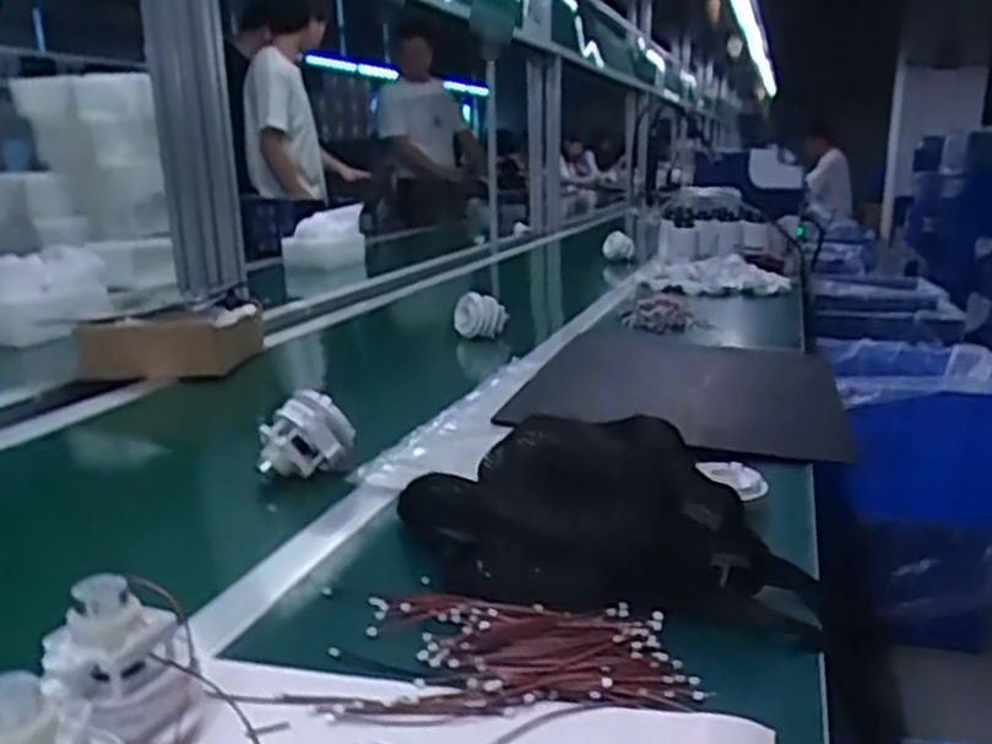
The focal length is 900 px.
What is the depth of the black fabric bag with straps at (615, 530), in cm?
60.1
